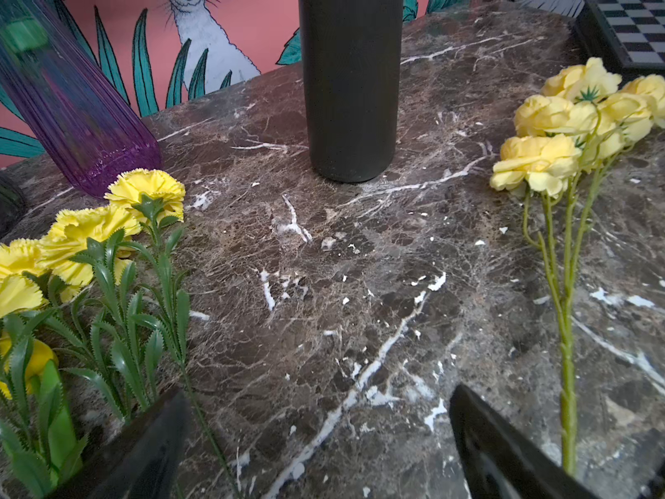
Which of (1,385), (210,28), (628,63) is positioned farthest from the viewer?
(210,28)

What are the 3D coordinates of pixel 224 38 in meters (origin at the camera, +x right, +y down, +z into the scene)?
(-0.185, -0.338, 0.458)

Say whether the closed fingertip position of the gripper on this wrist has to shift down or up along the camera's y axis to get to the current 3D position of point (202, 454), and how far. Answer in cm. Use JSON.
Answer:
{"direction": "down", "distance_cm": 7.7}

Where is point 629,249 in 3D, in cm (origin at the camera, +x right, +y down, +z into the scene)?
(25.0, 0.0, 25.1)

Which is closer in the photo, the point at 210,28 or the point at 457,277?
the point at 457,277

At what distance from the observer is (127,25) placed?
38.3 cm

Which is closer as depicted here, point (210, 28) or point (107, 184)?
point (107, 184)

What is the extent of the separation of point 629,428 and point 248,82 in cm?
57.6

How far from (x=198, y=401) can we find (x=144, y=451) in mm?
145

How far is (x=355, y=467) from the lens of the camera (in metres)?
0.176

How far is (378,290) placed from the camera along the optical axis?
0.791 ft

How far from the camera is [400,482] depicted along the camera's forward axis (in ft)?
0.561

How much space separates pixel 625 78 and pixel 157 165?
1.919 ft

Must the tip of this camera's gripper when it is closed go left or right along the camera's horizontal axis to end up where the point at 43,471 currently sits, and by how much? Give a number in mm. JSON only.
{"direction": "left", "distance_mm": 153}

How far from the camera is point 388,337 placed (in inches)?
8.63

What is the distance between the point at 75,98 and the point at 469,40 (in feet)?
1.939

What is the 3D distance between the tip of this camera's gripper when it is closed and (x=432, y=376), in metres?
0.135

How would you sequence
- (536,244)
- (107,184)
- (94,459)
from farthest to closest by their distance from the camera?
(107,184) → (536,244) → (94,459)

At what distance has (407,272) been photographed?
250 mm

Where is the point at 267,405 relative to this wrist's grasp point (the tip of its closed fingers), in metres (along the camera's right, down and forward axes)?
(-0.040, 0.054, 0.100)

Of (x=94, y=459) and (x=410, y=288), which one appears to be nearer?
(x=94, y=459)

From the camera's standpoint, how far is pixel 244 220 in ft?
0.964

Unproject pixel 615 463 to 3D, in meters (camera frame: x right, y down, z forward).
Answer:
(0.161, 0.114, 0.174)

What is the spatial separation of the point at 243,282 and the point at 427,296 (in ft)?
0.527

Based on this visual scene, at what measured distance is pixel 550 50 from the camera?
46.0 cm

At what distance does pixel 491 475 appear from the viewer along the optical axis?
83 mm

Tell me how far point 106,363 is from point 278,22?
549 mm
